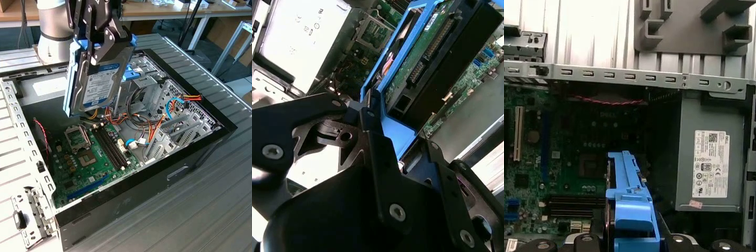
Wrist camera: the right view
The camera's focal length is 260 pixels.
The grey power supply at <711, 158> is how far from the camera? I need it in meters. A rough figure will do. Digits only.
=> 0.30
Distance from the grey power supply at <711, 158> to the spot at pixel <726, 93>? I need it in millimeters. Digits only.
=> 75
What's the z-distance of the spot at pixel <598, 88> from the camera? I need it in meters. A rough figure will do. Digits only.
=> 0.27
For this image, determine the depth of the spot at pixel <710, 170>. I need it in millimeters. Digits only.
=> 303
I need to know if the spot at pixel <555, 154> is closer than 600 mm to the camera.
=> Yes
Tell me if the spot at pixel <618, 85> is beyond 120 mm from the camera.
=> Yes
